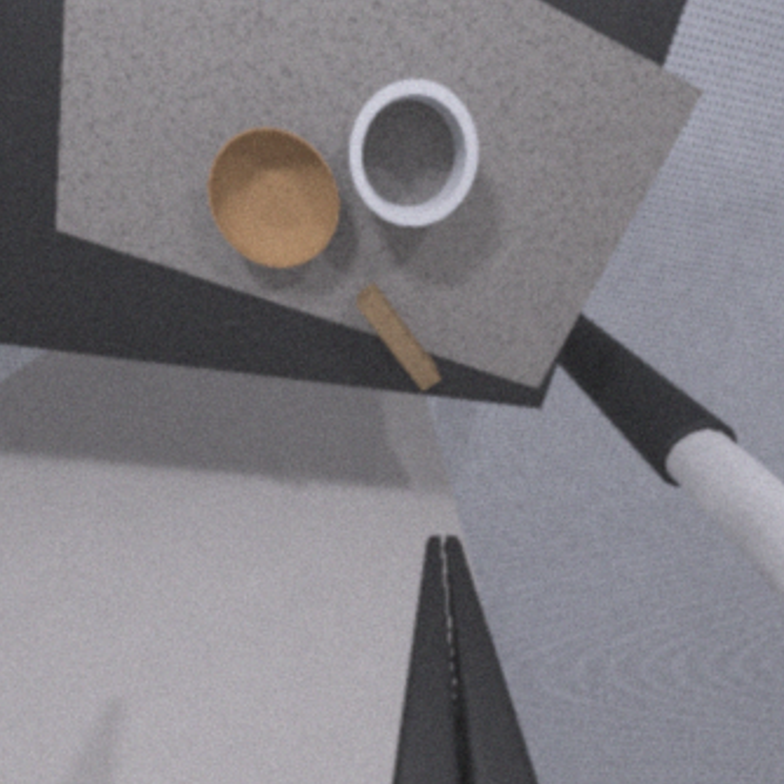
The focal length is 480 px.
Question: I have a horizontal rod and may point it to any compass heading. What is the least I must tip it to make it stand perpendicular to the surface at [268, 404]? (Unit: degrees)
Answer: 0°.

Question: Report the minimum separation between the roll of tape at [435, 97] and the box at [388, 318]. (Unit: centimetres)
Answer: 5.8 centimeters.

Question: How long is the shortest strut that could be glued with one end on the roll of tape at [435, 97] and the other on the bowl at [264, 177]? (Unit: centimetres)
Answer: 1.4 centimeters.

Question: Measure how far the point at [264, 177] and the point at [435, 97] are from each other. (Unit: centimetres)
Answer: 14.6 centimeters.

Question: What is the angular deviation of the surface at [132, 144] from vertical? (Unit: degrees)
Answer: 90°.

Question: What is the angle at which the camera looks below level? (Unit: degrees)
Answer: 63°.

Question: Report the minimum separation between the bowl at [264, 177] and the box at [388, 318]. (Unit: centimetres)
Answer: 5.1 centimeters.

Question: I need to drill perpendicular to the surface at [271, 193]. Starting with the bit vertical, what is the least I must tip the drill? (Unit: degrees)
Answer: 0°.

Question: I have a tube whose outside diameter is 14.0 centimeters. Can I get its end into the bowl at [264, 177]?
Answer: No.

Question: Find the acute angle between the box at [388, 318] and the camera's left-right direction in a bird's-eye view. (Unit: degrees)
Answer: 54°.

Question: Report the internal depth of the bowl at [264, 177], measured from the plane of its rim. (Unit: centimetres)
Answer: 2.5 centimeters.

